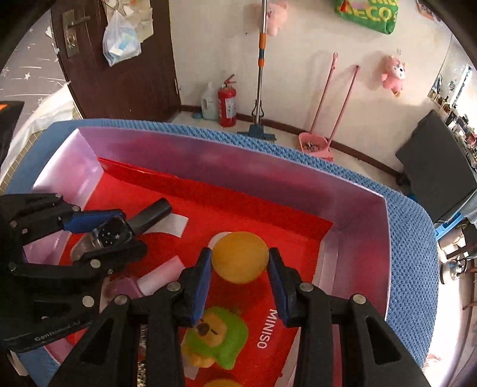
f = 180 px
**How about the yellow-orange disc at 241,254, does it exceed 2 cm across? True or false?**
True

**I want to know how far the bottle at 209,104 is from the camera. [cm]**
Depth: 115.7 cm.

